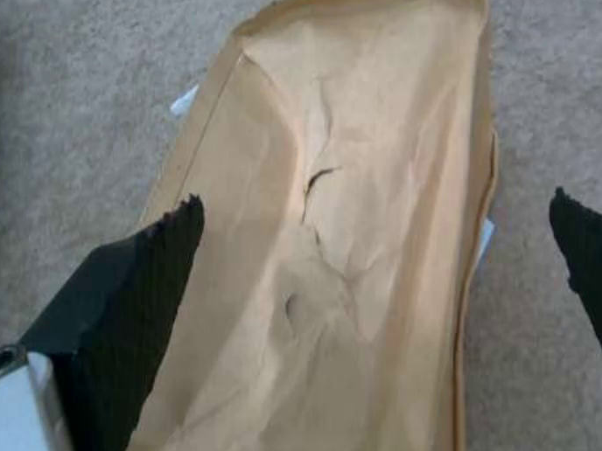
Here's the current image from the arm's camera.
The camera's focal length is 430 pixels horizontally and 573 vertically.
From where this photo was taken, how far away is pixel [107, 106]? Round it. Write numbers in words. twenty-eight centimetres
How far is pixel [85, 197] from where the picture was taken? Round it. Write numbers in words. twenty-five centimetres
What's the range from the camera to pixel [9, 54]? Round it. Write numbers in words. thirty-three centimetres
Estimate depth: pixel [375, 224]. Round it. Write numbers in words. twelve centimetres
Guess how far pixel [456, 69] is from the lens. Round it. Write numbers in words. twelve centimetres
